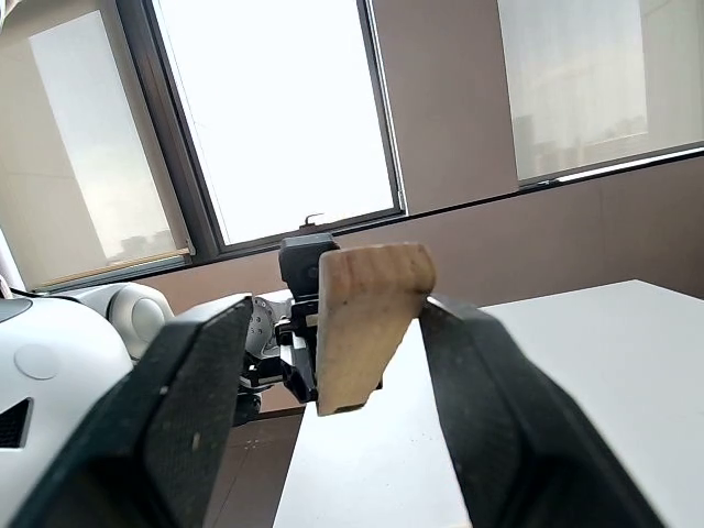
Guess how far the surface at (199, 177) is from the lens. Round it.
=> In this image, the depth of the surface at (199, 177) is roughly 150 cm.
Is the surface at (171, 391) further away from the camera than the surface at (675, 473)? Reply YES or NO.
=> NO
Camera distance of the surface at (187, 437)? Round it.
=> The distance between the lens and the surface at (187, 437) is 6 cm.
Which one is less deep in the scene, the surface at (321, 353) or the surface at (177, 356)?
=> Of the two, the surface at (321, 353) and the surface at (177, 356), the one nearest the camera is the surface at (177, 356).
Distance of the surface at (626, 418) from the lens? Round it.
=> From the lens, the surface at (626, 418) is about 40 cm away.
What's the distance between the surface at (626, 418) and the surface at (171, 391)? Round it.
=> The distance separating the surface at (626, 418) and the surface at (171, 391) is roughly 52 cm.
Estimate how far the surface at (187, 437) lies from the surface at (675, 473) in the physical scene. Round it.
=> The vector from the surface at (675, 473) to the surface at (187, 437) has a length of 46 cm.
